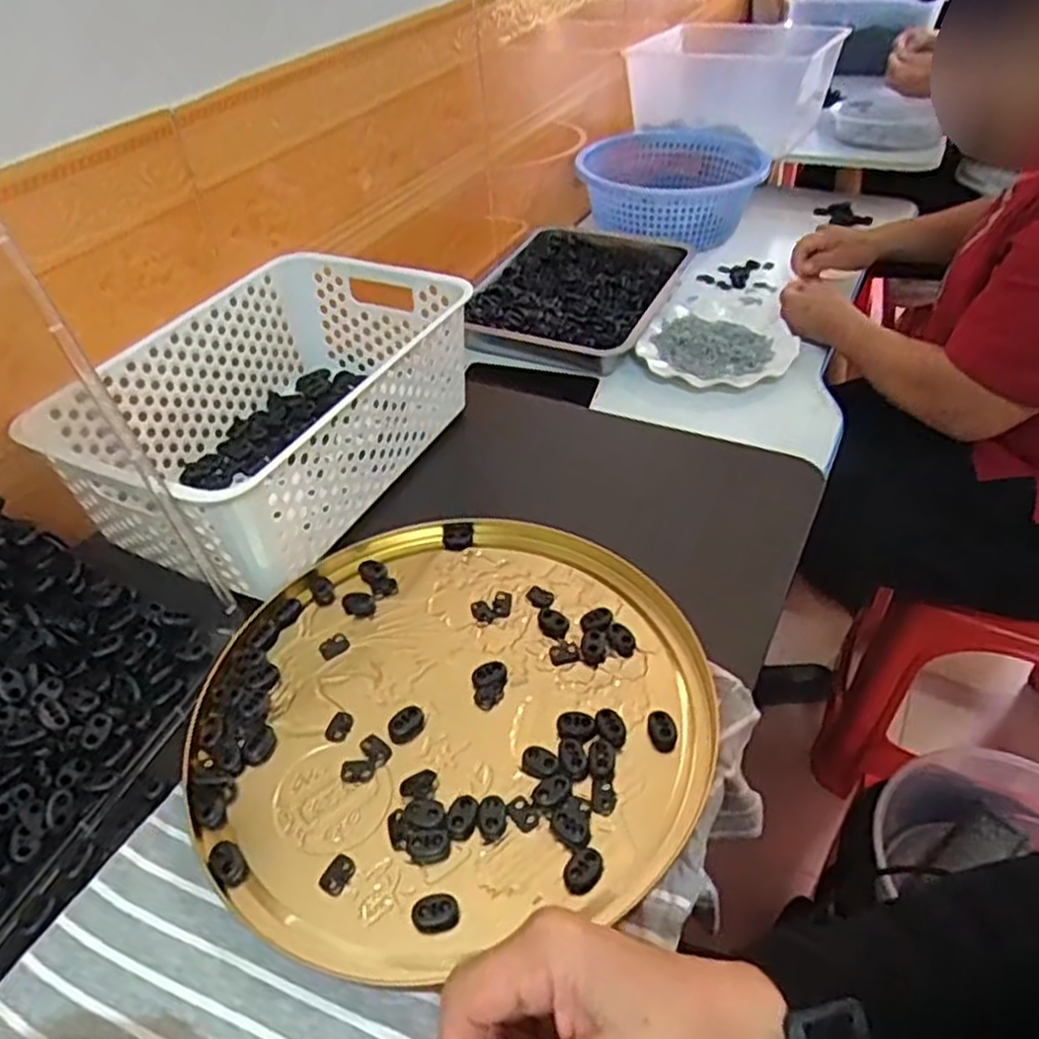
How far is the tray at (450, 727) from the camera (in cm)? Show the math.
Opposite edges: (185, 754), (718, 754)
Real size ~ 31.7 cm
Size in pixels = 718 - 185 = 533 px
Focal length ~ 790 px
Distance from the camera = focal length * real size / size in pixels = 790 * 31.7 / 533 = 47.0 cm
